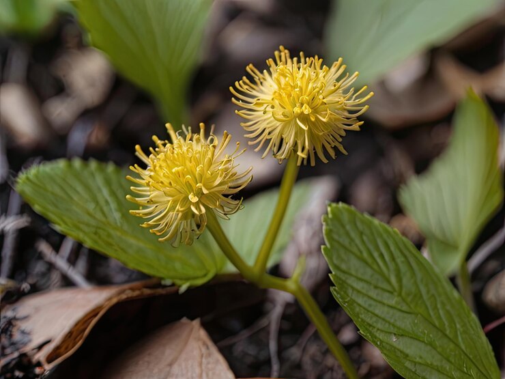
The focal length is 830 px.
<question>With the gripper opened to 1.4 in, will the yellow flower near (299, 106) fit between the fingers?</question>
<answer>yes</answer>
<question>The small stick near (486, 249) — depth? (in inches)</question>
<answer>around 6.9 in</answer>
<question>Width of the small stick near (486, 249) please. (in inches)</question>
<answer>around 0.1 in</answer>
